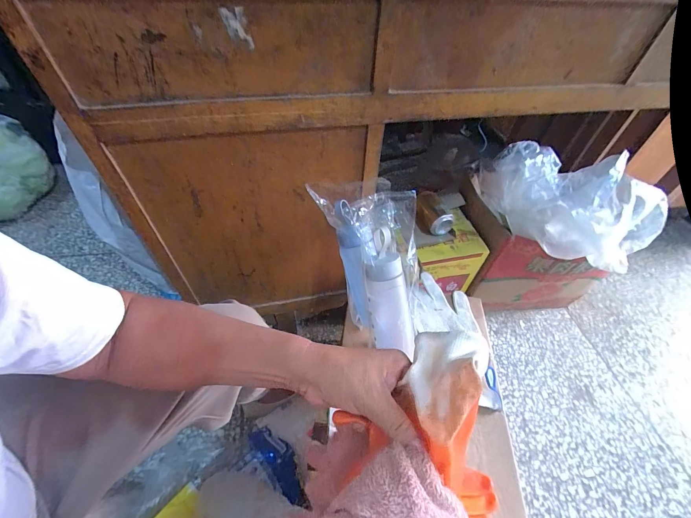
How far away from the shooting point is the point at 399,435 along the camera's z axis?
227 mm

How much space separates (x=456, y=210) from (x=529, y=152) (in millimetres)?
238

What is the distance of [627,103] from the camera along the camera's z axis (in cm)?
52.6

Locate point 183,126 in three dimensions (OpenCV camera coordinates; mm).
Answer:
(-204, -167, 378)

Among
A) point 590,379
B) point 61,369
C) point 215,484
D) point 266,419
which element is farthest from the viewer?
point 590,379

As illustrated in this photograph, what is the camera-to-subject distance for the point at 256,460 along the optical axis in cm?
63.9

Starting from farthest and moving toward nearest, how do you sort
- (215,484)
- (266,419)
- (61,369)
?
(266,419)
(215,484)
(61,369)

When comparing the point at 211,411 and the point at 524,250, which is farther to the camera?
the point at 524,250

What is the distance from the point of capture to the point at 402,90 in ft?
1.369

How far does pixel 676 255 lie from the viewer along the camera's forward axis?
1.272 metres

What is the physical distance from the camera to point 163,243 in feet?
1.587

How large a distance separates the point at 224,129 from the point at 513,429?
89.5 cm

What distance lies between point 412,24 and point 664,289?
4.689 ft

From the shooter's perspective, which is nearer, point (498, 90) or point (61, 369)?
point (61, 369)

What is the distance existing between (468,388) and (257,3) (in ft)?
1.445

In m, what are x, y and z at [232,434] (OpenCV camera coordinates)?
(-0.261, 0.404, 0.690)

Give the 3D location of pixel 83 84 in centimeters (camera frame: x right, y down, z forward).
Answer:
(-28.6, -19.1, 32.7)

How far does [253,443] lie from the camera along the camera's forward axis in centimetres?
65.5

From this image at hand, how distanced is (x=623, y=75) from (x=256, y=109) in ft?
1.878

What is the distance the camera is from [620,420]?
0.782 m

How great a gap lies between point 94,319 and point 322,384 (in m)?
0.206

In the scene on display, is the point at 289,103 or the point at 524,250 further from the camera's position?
the point at 524,250

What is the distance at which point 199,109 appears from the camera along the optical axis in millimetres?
368
